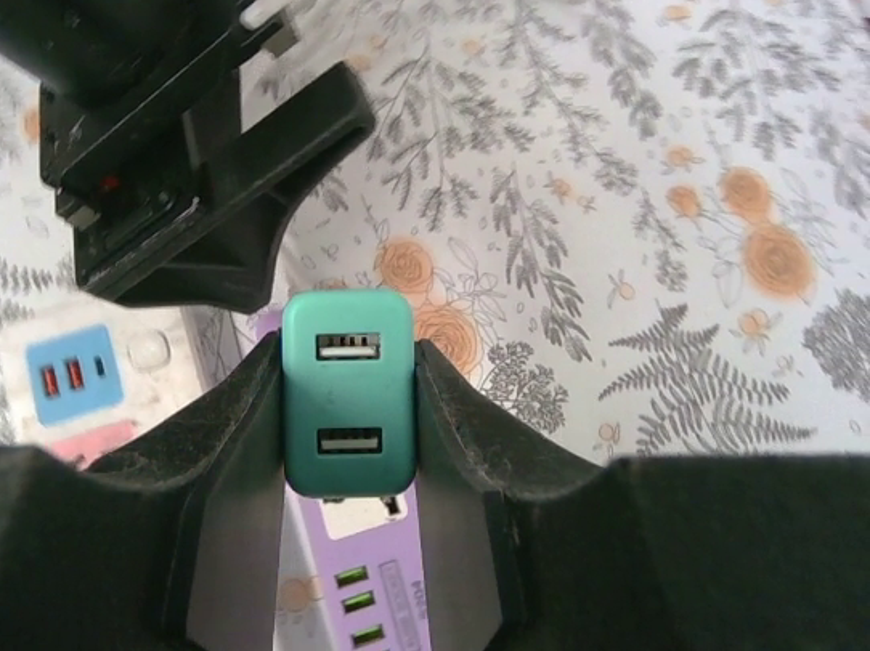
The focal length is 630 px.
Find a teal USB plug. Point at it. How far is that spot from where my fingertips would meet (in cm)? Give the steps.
Where the fingertips would meet: pixel (352, 351), depth ~ 14.9 cm
Teal USB plug: pixel (349, 401), depth ~ 12.0 cm
Ahead = object depth - fingertip depth = 12.0 - 14.9 = -2.9 cm
Right of the fingertips ~ 0.0 cm
Down from the fingertips ~ 0.6 cm
Distance = sqrt(ahead**2 + right**2 + down**2) = sqrt((-2.9)**2 + 0.0**2 + 0.6**2) = 3.0 cm
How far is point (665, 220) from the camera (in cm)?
34.1
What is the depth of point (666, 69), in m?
0.371
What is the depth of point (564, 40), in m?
0.371
